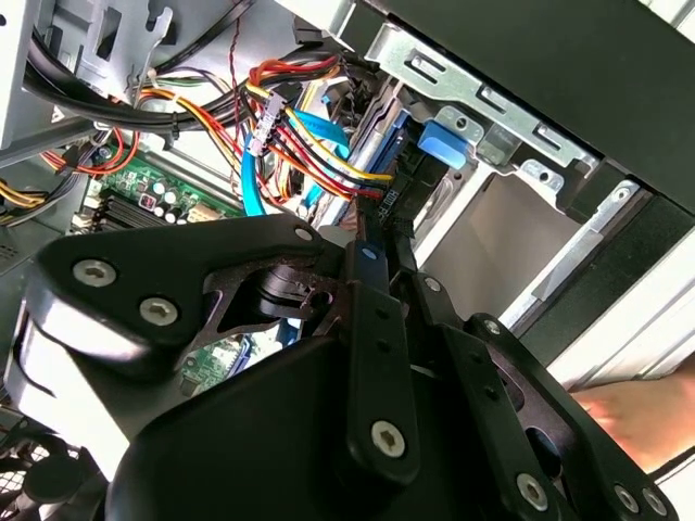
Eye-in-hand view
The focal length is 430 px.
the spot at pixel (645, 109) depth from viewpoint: 5 in.
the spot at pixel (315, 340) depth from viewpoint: 4 in.
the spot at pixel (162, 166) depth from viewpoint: 12 in.
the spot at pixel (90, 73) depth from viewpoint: 9 in.
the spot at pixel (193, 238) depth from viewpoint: 4 in.
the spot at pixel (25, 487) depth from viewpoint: 12 in.
